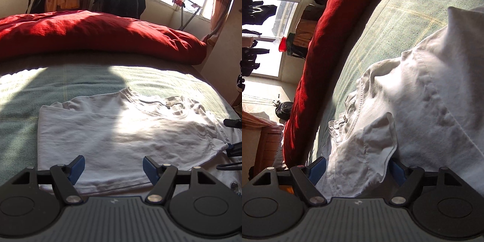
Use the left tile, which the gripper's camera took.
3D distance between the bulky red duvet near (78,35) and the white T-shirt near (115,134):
39 cm
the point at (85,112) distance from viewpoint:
24 cm
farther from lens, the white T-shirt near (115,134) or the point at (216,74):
the point at (216,74)
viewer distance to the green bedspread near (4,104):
22 cm
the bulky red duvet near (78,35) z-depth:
40 cm
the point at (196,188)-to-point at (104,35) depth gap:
37 cm
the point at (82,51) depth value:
45 cm
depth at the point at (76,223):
4 cm
